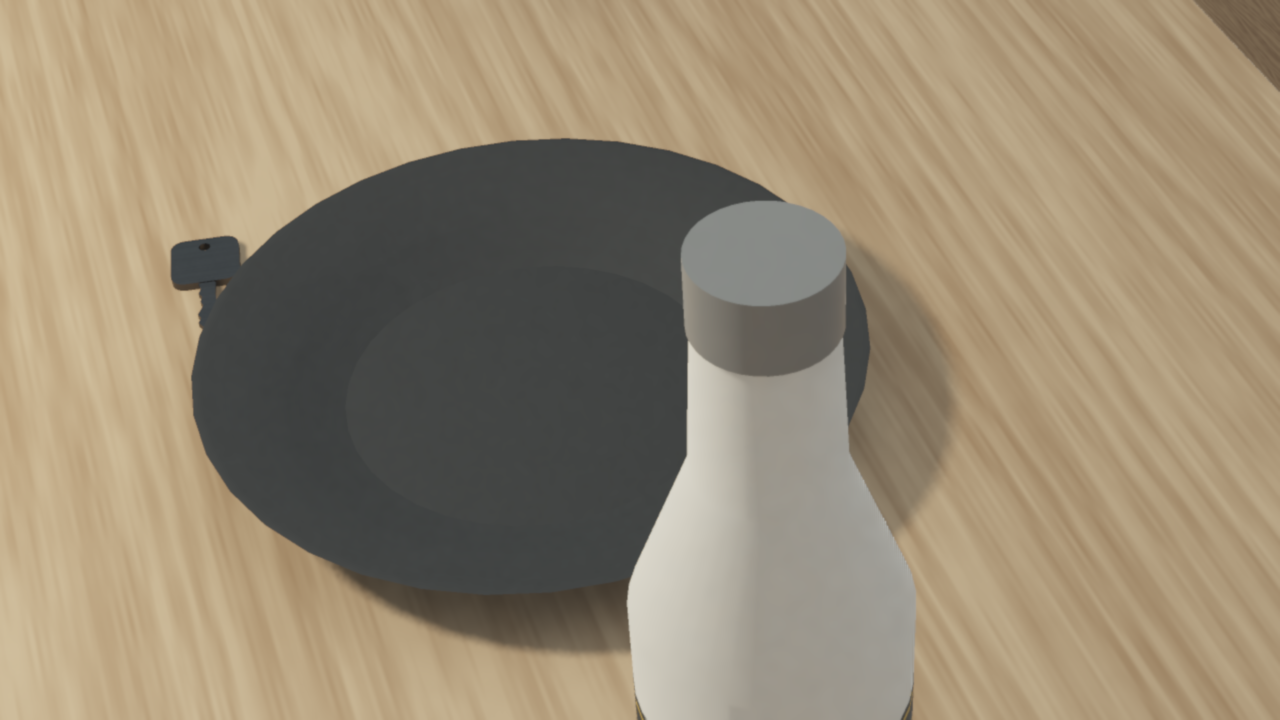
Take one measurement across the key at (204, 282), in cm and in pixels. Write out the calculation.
Real size: about 1.9 cm
Edges: (173, 285), (229, 280)
Apparent size = sqrt((229 - 173)^2 + (285 - 280)^2) = 56 px
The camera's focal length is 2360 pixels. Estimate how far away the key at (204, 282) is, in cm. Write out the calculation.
Depth = focal length * real size / apparent size = 2360 * 1.9 / 56 = 80.1 cm
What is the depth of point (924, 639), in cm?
66.0
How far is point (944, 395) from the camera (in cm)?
73.3
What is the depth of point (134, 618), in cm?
68.2
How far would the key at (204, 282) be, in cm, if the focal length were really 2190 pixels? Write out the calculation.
Depth = focal length * real size / apparent size = 2190 * 1.9 / 56 = 74.3 cm
